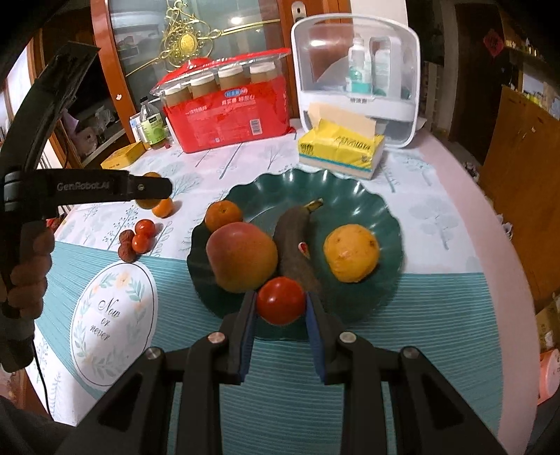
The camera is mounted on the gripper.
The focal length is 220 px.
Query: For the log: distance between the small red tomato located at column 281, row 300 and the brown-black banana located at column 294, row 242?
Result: ~4.0 in.
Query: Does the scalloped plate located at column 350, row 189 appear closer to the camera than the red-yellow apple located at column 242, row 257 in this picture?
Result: Nope.
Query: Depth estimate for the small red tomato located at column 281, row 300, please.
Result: ~4.2 in.
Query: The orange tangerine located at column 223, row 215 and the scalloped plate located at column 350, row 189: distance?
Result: ~6.6 in.
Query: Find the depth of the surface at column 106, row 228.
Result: ~13.4 in.
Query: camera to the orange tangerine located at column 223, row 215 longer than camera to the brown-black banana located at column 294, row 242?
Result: Yep.
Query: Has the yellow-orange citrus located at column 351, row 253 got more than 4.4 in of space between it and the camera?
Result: Yep.
